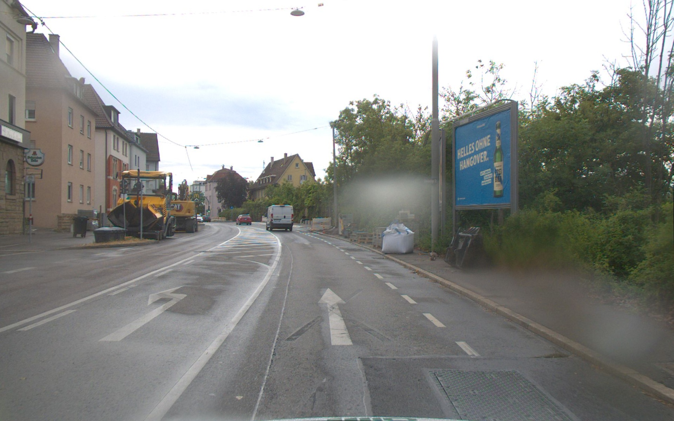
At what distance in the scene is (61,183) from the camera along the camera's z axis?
137 ft

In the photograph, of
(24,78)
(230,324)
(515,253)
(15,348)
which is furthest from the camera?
(24,78)

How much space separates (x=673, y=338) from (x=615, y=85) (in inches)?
554

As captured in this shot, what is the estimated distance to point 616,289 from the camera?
9.50 m

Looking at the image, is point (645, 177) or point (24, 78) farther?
point (24, 78)

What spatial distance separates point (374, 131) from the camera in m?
55.8

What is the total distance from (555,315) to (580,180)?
33.0 feet

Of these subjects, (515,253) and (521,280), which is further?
(515,253)

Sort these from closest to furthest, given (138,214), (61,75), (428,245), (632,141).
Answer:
1. (632,141)
2. (428,245)
3. (138,214)
4. (61,75)

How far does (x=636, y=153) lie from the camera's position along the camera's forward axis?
17.3 m

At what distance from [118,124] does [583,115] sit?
58.2 metres

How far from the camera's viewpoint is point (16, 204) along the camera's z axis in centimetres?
3285

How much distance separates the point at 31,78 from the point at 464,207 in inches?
1460

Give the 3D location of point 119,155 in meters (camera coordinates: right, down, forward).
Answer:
(-24.55, -5.38, 62.46)

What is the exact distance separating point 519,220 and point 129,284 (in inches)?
364

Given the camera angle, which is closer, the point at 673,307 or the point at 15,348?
the point at 15,348

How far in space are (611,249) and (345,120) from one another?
52.4 meters

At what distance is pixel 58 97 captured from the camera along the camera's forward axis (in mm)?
41822

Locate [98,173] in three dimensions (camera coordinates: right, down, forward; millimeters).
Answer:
(-25106, -3336, 58401)

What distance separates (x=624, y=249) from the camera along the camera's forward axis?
10.3 m

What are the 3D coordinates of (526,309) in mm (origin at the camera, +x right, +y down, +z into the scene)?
(2798, 1486, 8618)

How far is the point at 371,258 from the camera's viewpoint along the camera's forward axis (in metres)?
19.6

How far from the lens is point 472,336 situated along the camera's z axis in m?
7.11
